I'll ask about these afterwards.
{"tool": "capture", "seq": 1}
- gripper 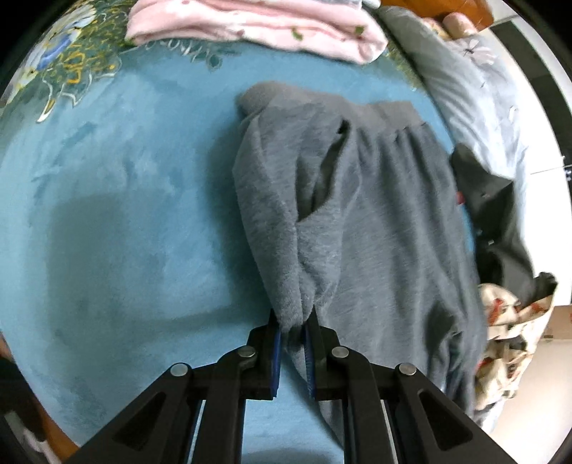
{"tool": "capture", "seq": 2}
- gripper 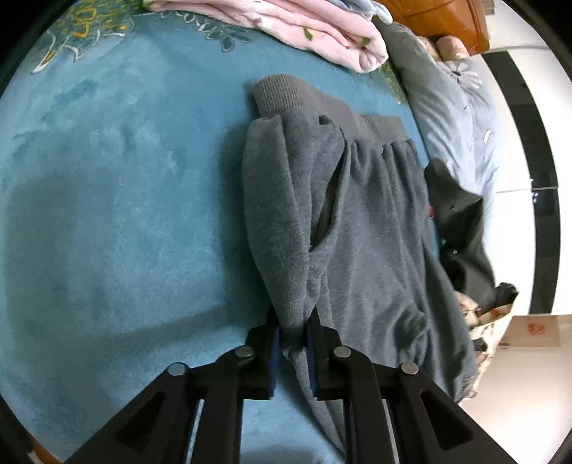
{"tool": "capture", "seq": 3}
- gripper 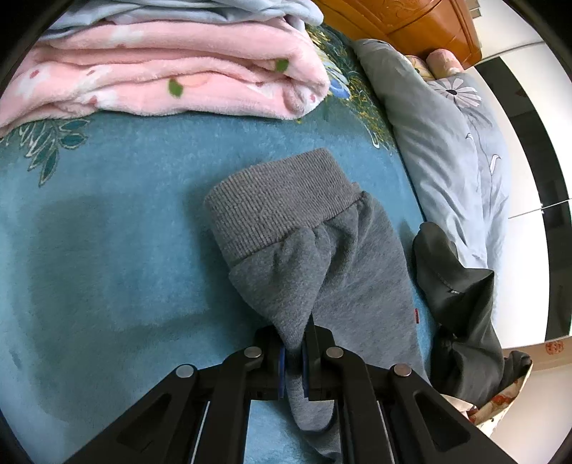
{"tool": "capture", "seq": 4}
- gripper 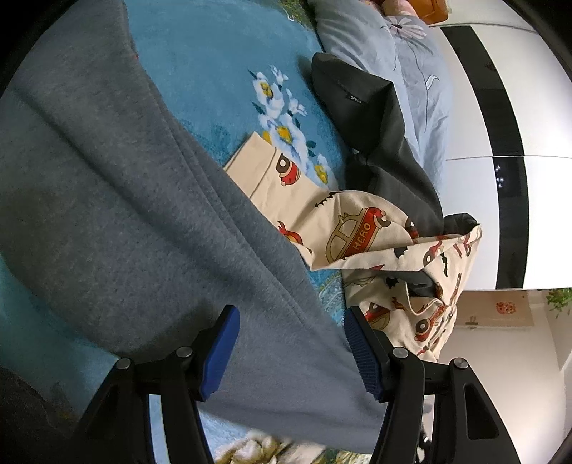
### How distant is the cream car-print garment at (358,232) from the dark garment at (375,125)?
Around 0.193 metres.

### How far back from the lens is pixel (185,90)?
Around 0.145 metres.

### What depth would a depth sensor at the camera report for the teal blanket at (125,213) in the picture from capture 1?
Around 0.106 metres.

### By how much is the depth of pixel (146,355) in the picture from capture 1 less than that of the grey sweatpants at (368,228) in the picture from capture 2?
0.094 metres.

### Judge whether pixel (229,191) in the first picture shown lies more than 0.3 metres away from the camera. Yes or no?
No.

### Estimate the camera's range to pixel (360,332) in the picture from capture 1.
Around 0.155 metres.

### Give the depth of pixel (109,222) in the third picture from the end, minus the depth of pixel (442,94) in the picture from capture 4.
-0.464 metres.

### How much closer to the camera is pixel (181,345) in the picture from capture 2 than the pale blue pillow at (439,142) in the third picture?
0.204 metres.

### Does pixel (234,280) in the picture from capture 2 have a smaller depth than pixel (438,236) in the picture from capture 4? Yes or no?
Yes.

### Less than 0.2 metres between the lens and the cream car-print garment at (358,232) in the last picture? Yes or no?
No.

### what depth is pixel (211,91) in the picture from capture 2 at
Around 0.118 metres.

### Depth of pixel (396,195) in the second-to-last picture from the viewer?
Around 0.302 metres.

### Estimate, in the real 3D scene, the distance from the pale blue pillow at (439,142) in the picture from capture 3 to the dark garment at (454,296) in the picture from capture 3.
Around 0.279 metres.

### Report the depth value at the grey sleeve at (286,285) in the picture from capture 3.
Around 0.095 metres.

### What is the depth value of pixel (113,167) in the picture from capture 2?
Around 0.084 metres.

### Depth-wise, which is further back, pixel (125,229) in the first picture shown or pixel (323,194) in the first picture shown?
Pixel (323,194) in the first picture shown.

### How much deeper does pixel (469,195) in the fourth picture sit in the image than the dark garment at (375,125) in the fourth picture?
Around 0.894 metres.

